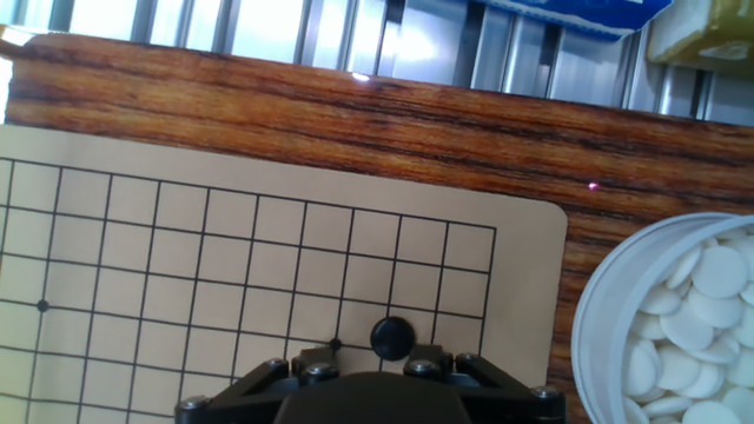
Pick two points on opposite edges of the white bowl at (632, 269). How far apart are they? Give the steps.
Actual size ≈ 9.8 cm
Edge pixels: (579, 392), (695, 214)
Apparent size = √((695 − 579)² + (392 − 214)²) = 212 px
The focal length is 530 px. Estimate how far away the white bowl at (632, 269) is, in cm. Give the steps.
Depth = focal length × actual size ÷ apparent size = 530 × 9.8 ÷ 212 = 24.5 cm
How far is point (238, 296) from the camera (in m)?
0.26
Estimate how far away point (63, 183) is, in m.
0.26
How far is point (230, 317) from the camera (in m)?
0.26
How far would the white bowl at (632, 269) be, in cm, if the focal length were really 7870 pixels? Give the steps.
Depth = focal length × actual size ÷ apparent size = 7870 × 9.8 ÷ 212 = 363.8 cm
